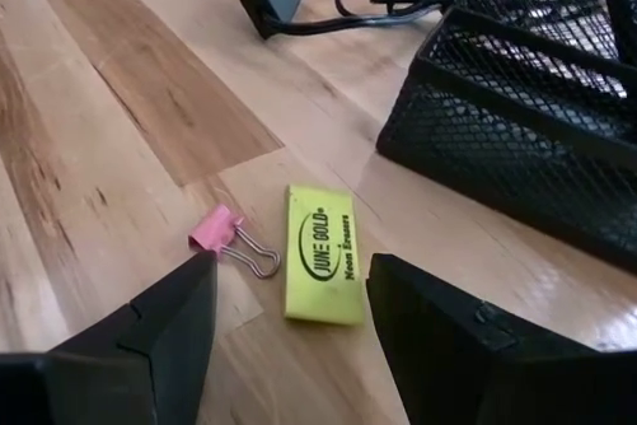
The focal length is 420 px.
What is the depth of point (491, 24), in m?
0.16
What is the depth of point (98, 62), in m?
0.17
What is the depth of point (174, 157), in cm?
14.3
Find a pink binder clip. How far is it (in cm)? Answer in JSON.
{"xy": [212, 236], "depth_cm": 12.0}
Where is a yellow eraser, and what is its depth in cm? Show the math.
Pixel: (324, 285)
Opposite edges: (286, 254), (357, 255)
Span in the image = √((357 - 286)² + (255 - 254)²) = 71 px
Physical span ≈ 2.0 cm
Distance from the camera = focal length × physical span / span in the image = 420 × 2.0 / 71 = 11.8 cm
